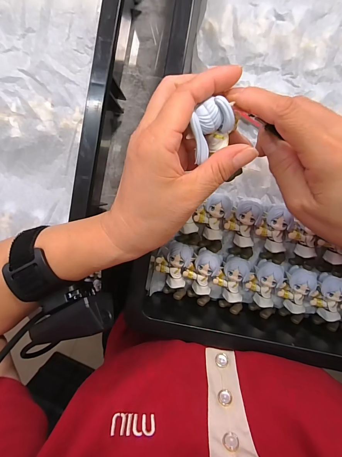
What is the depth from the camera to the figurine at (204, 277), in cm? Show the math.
Edges: (216, 253), (198, 304)
True span parallel to the image plane ≈ 6.1 cm
Apparent span = √((216 - 198)² + (304 - 253)²) = 54 px
Focal length ≈ 260 px
Depth = focal length · true span / apparent span = 260 · 6.1 / 54 = 29.4 cm
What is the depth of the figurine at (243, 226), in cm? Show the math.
Edges: (252, 199), (237, 255)
True span parallel to the image plane ≈ 6.5 cm
Apparent span = √((252 - 237)² + (255 - 199)²) = 58 px
Depth = focal length · true span / apparent span = 260 · 6.5 / 58 = 29.1 cm
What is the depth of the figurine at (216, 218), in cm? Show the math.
Edges: (223, 193), (207, 249)
True span parallel to the image plane ≈ 6.5 cm
Apparent span = √((223 - 207)² + (249 - 193)²) = 58 px
Depth = focal length · true span / apparent span = 260 · 6.5 / 58 = 29.1 cm
